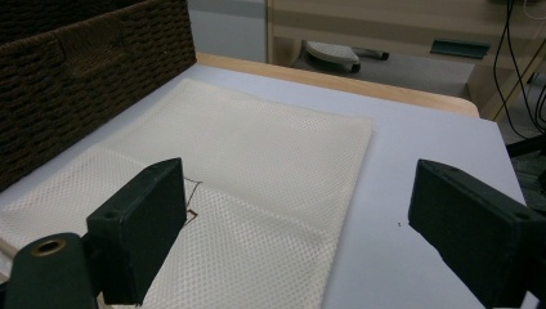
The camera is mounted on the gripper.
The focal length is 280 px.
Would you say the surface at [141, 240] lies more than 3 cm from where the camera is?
Yes.

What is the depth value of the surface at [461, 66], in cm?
179.9 cm.

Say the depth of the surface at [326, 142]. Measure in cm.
32.6 cm.

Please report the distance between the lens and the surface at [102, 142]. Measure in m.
0.329 m.

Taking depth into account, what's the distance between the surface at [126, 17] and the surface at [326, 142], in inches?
11.7 in.

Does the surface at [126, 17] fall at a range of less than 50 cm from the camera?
Yes.

